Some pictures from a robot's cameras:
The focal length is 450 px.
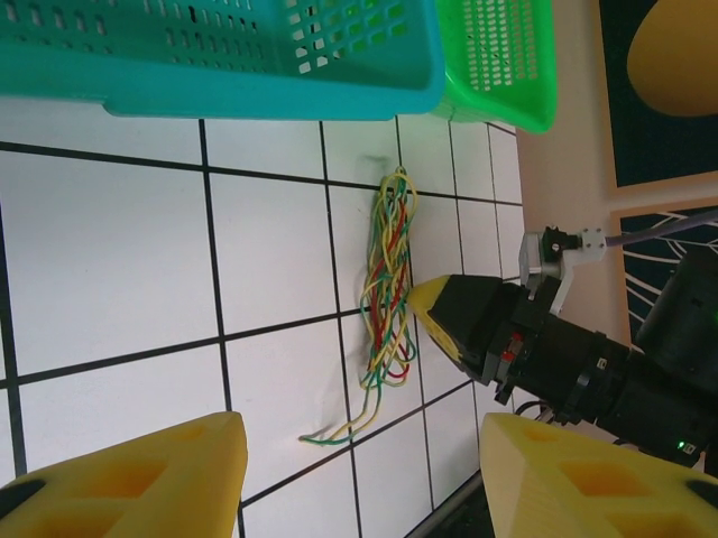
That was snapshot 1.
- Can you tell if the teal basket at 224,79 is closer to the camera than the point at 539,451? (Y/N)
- N
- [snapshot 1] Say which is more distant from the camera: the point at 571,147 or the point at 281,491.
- the point at 571,147
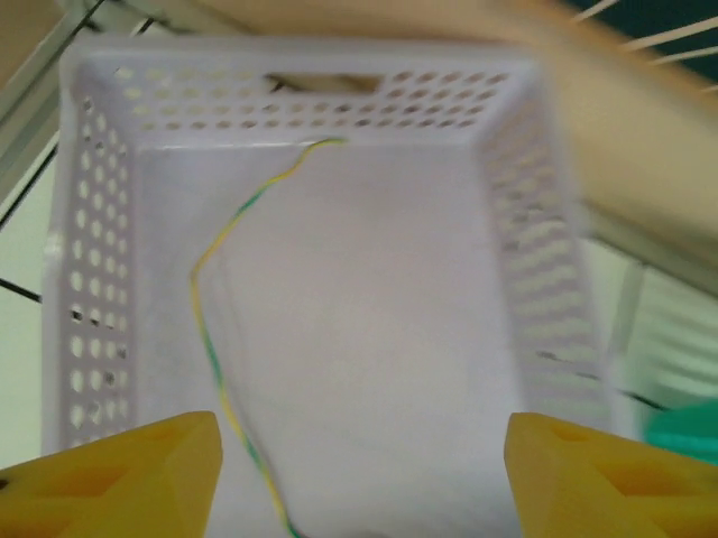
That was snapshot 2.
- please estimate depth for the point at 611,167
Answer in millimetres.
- 315 mm
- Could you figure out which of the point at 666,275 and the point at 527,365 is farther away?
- the point at 666,275
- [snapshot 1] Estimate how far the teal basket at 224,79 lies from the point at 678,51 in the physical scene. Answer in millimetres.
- 638 mm
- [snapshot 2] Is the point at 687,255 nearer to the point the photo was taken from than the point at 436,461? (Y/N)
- N
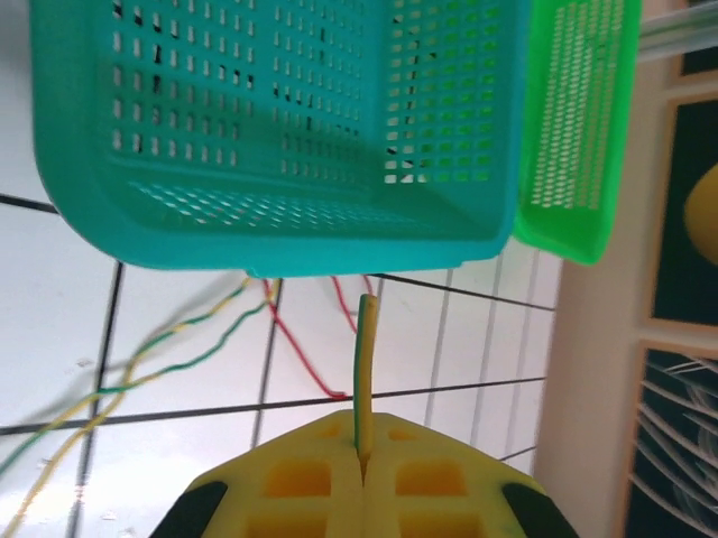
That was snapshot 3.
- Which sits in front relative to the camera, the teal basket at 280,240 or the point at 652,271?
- the teal basket at 280,240
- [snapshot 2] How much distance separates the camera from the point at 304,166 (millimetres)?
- 299 mm
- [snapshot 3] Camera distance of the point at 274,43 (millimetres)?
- 270 mm
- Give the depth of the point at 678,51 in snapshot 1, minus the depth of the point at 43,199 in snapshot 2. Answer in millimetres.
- 279 mm
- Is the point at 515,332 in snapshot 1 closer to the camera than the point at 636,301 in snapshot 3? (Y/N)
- Y
